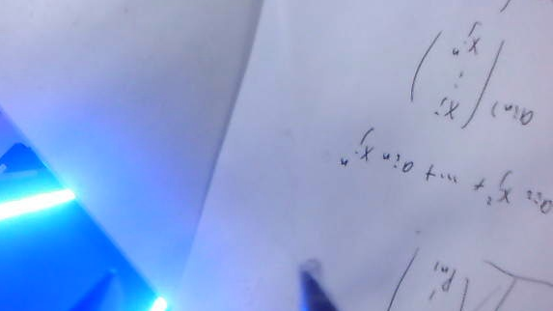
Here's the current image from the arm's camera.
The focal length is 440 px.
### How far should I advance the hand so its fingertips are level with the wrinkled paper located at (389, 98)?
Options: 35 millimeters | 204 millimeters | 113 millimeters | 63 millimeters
63 millimeters

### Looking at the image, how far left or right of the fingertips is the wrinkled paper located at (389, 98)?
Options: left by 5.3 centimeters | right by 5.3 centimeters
right by 5.3 centimeters

